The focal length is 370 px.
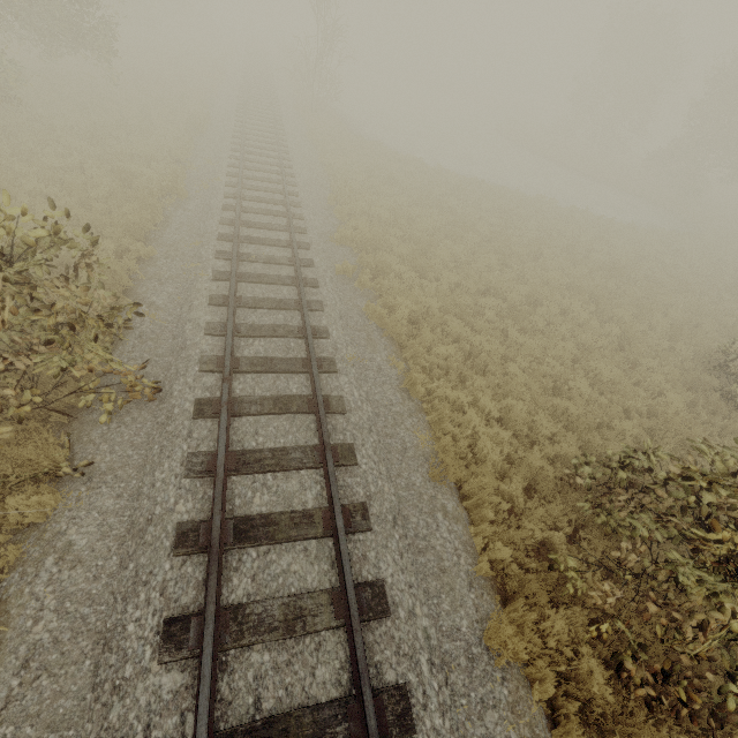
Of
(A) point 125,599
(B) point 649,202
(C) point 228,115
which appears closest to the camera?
(A) point 125,599

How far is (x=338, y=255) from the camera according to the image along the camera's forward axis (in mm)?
11141

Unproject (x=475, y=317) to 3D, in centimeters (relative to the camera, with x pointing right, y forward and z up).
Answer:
(326, 1129, 157)

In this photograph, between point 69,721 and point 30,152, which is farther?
point 30,152

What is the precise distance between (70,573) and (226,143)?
1702 centimetres

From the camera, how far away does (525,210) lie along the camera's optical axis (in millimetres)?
20000

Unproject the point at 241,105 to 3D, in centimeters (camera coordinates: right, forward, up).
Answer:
(-739, 2141, 1529)

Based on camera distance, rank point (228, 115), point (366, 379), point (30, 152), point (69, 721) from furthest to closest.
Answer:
1. point (228, 115)
2. point (30, 152)
3. point (366, 379)
4. point (69, 721)

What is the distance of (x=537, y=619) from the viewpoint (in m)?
5.25

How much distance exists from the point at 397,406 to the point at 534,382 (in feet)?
13.0

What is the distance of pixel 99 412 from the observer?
18.9ft

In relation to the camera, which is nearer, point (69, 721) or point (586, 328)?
point (69, 721)

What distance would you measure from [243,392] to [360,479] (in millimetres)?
2522

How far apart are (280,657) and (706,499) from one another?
16.7 feet

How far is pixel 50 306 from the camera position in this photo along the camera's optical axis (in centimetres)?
457

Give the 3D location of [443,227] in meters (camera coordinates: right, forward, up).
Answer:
(3.12, 15.48, 5.93)

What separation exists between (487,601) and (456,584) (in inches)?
18.9

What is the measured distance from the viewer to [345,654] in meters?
4.11

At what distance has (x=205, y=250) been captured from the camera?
946 centimetres

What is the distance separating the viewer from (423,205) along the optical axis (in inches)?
666

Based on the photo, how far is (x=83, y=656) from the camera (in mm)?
3752
